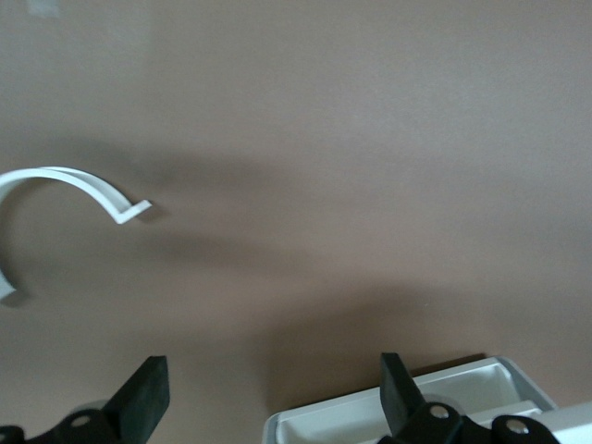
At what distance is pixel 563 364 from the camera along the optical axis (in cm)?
40.9

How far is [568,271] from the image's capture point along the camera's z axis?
0.38m

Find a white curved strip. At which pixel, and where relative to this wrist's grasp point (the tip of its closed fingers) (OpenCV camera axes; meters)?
(65, 177), offset (-0.200, -0.106, 0.156)

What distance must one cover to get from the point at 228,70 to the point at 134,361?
31.9 cm

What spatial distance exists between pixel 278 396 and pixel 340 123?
0.31 meters

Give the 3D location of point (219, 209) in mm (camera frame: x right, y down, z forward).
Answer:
(-78, -16, 352)

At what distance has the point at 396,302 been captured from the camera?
1.257ft

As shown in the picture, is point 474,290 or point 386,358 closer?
point 386,358

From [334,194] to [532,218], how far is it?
0.21 meters

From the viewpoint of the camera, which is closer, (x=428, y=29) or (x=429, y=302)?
(x=428, y=29)

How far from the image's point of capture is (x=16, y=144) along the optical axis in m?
0.33

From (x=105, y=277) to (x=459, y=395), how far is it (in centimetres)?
39.4

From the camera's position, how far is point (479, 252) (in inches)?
14.66

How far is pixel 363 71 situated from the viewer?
0.32 m

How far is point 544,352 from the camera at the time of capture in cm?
40.5

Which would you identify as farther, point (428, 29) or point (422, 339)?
point (422, 339)

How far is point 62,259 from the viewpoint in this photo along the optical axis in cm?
35.9

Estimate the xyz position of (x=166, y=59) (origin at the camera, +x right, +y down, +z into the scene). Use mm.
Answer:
(-118, -148, 315)
